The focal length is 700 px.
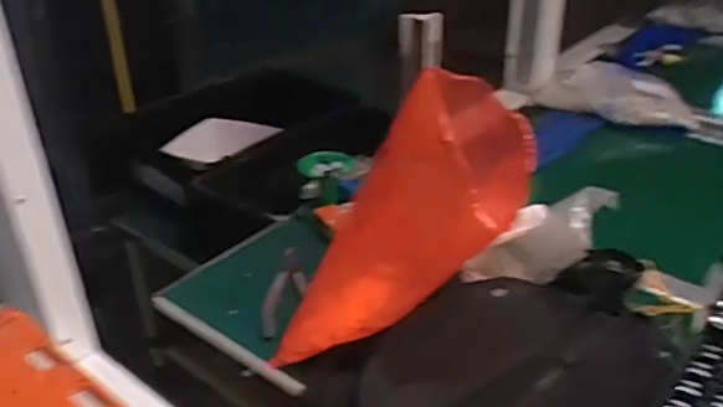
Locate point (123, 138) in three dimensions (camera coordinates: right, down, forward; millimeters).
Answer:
(-588, -161, 1721)

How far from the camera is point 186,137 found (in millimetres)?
1557

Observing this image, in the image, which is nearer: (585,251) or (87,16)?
(585,251)

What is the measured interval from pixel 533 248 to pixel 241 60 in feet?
4.016

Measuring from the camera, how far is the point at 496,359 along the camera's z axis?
609 millimetres

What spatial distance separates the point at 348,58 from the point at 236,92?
0.323 m

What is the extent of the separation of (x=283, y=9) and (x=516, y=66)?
637 millimetres

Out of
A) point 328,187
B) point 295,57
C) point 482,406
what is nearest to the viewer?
point 482,406

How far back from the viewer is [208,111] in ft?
5.620

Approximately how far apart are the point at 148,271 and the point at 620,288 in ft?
3.687

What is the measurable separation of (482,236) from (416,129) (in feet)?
0.409

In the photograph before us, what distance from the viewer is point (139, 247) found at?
152.9 cm

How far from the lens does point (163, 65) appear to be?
186.4 cm

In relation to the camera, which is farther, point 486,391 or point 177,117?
point 177,117

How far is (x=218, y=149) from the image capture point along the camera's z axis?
153.3 cm

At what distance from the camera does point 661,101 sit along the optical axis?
1.170 m

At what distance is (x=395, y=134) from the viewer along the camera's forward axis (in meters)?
0.649

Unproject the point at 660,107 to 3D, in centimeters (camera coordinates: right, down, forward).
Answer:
(50.8, -16.4, 118.3)

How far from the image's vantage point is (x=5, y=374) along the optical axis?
18.40 inches

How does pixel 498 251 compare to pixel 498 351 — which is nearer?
pixel 498 351

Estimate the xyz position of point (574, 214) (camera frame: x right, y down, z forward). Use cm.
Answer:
(20.8, 1.0, 67.9)

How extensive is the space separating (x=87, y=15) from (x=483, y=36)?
99.9cm

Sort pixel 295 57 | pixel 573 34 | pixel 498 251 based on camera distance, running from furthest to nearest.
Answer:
pixel 573 34
pixel 295 57
pixel 498 251
